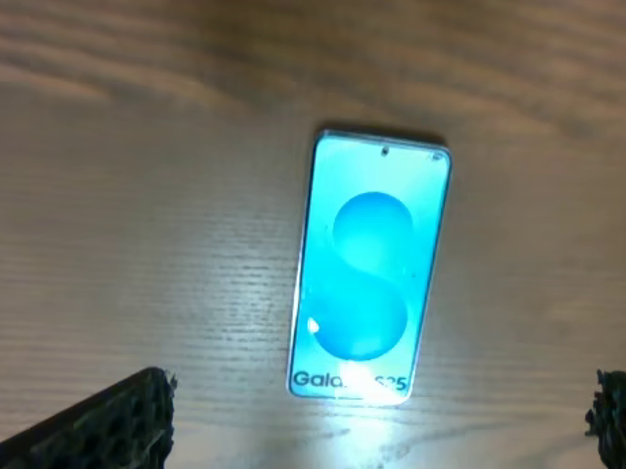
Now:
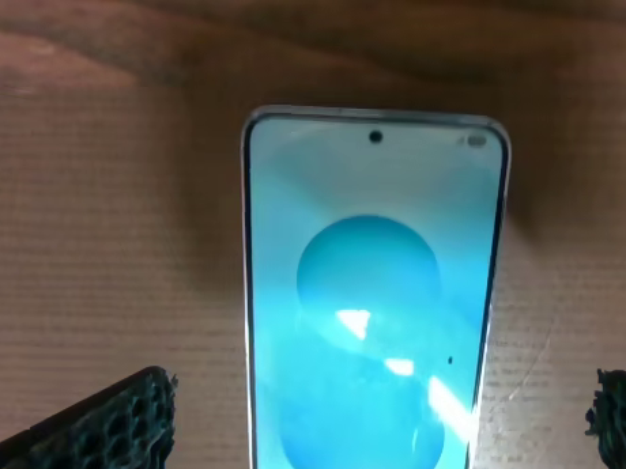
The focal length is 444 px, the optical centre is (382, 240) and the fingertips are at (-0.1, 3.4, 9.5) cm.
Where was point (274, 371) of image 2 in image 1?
[314, 283]
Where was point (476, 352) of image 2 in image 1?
[428, 272]
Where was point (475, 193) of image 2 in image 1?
[433, 185]
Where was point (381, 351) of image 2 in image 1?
[376, 270]
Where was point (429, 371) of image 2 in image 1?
[401, 281]
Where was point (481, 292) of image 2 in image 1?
[432, 239]
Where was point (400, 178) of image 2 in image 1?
[396, 174]
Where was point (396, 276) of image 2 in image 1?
[388, 227]
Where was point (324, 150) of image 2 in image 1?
[358, 156]
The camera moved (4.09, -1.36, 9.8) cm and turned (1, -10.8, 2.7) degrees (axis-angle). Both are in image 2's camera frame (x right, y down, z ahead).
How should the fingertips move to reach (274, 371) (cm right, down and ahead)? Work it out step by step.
In image 1: (314, 283)
Lens distortion: small
Corrected for the turn = (314, 283) rotated by (-1, 10.8, -2.7) degrees = (400, 292)
Parallax in x = 400 − 274 = 126 px
Pixels from centre = 400 − 382 = 18 px
Depth = (focal length × move right − pixels from centre × move ahead) ÷ parallax = (444 × 4.09 − 18 × 9.8) ÷ 126 = (1815.96 − 176.4) ÷ 126 = 1639.56 ÷ 126 = 13.0 cm
Right of the camera = (x − centre x) × depth ÷ focal length = (274 − 382) × 13.0 ÷ 444 = -3.2 cm
Down from the camera = (y − centre y) × depth ÷ focal length = (371 − 240) × 13.0 ÷ 444 = 3.8 cm
Offset = (right, down, depth) − fingertips = (-3.2, 3.8, 13.0) − (-0.1, 3.4, 9.5) = (-3.1, 0.4, 3.5) cm
Between the fingers? no
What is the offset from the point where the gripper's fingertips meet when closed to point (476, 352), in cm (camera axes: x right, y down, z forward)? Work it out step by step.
In image 1: (428, 272)
Lens distortion: small
Corrected for the turn = (428, 272) rotated by (-1, 10.8, -2.7) degrees = (517, 277)
Parallax in y = 277 − 352 = -75 px
Pixels from centre = 277 − 240 = 37 px
Depth = (focal length × move down − pixels from centre × move ahead) ÷ parallax = (444 × (-1.36) − 37 × 9.8) ÷ (-75) = (-603.84 − 362.6) ÷ (-75) = -966.44 ÷ (-75) = 12.9 cm
Right of the camera = (x − centre x) × depth ÷ focal length = (476 − 382) × 12.9 ÷ 444 = 2.7 cm
Down from the camera = (y − centre y) × depth ÷ focal length = (352 − 240) × 12.9 ÷ 444 = 3.3 cm
Offset = (right, down, depth) − fingertips = (2.7, 3.3, 12.9) − (-0.1, 3.4, 9.5) = (2.8, -0.1, 3.4) cm
Between the fingers? no
